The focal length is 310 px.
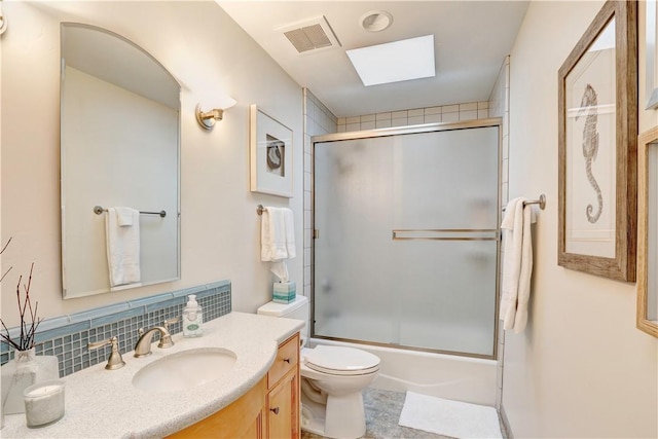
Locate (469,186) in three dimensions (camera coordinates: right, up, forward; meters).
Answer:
(1.05, 0.25, 2.29)

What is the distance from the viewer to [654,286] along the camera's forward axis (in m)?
0.60

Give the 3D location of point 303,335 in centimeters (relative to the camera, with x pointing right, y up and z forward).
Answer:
(-19, -86, 228)

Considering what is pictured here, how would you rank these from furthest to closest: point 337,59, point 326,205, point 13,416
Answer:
point 326,205 > point 337,59 > point 13,416

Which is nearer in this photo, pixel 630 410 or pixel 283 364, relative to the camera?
pixel 630 410

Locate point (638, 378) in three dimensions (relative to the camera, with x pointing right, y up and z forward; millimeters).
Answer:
(665, -342, 657)

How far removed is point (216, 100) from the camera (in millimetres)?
1458

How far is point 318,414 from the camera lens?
78.4 inches

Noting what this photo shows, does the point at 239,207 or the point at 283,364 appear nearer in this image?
the point at 283,364

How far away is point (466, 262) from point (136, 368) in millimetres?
2104

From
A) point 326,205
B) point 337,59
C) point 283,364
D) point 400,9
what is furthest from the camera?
point 326,205

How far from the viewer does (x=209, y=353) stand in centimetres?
113

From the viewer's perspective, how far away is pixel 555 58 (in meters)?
1.19

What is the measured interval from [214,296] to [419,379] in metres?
1.69

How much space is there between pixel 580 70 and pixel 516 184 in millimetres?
976

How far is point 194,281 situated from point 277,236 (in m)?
0.61

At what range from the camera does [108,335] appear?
39.6 inches

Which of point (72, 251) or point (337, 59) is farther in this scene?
point (337, 59)

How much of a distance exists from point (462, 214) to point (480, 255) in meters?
0.33

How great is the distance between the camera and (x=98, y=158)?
1.03 meters

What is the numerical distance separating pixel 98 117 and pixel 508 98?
2.26m

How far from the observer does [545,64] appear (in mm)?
1307

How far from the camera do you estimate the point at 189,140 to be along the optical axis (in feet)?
4.56
